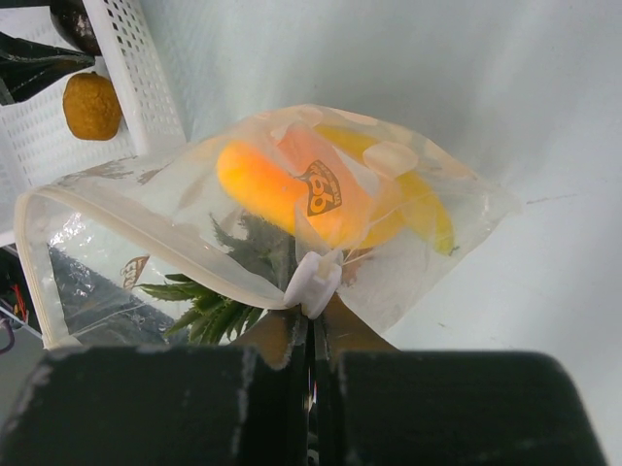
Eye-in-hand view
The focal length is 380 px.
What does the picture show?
A gripper is at the white slider of a clear zip bag that holds yellow-orange items and something green and leafy, on a pale surface.
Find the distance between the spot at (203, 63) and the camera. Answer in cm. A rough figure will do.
37 centimeters
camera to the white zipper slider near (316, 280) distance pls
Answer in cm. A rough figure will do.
11 centimeters
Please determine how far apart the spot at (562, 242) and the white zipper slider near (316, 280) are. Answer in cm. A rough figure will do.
28 centimeters
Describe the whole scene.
A translucent zip bag with yellow-orange items and a green leafy item inside lies on a pale, whitish surface, with dark gripper fingers at its white slider. At the upper left is part of a white perforated basket with a round orange-brown item and a dark item in it. Some dark and colourful clutter is visible at the left edge.
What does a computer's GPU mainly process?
Graphics
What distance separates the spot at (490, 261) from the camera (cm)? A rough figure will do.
33 centimeters
